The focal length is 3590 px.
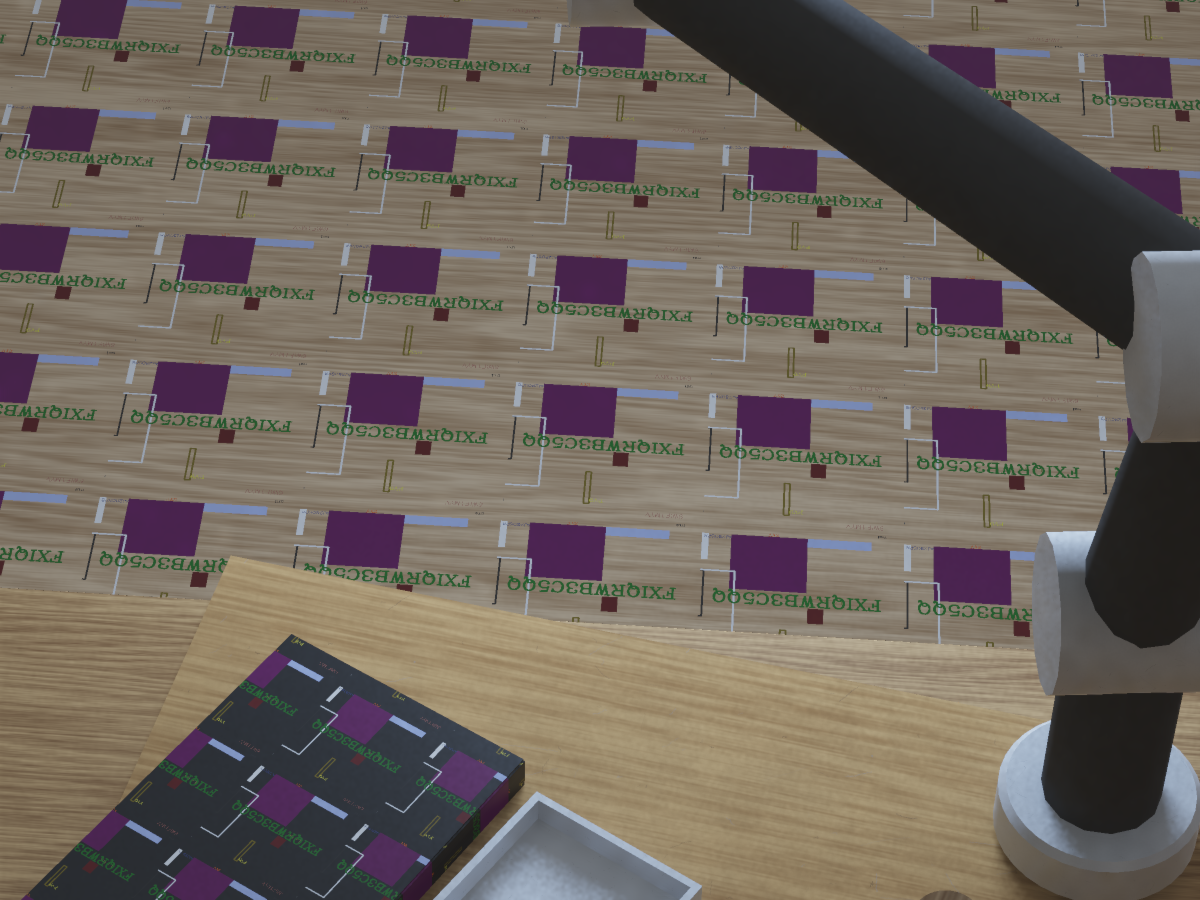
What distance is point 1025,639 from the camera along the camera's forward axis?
3.261 m

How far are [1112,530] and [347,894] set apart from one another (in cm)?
46.1

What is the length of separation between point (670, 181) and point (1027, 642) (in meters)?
0.709

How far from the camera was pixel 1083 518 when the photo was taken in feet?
11.063

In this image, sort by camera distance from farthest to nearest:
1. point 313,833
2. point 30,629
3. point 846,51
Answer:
1. point 30,629
2. point 313,833
3. point 846,51

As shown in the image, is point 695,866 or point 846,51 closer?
point 846,51

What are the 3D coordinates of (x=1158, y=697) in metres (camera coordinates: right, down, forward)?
(0.290, 0.129, 1.864)

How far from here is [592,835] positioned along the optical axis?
195.3 cm

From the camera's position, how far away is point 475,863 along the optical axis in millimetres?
1933

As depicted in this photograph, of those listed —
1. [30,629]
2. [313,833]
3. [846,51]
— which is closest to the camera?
[846,51]

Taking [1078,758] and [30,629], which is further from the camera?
[30,629]

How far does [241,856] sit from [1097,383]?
173.8 cm

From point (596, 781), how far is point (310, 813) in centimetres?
16.3

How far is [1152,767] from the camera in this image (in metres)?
1.908

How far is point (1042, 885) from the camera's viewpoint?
194.8 cm

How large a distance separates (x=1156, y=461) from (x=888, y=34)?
0.289m

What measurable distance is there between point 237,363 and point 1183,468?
1947 millimetres

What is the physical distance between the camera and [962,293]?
3.592 meters

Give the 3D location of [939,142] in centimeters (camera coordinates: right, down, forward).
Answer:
(16.4, -14.9, 173.7)

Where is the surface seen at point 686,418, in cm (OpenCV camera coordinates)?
(8.3, -3.0, 345.5)

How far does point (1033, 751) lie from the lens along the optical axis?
1.977 meters

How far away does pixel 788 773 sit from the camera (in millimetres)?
2007
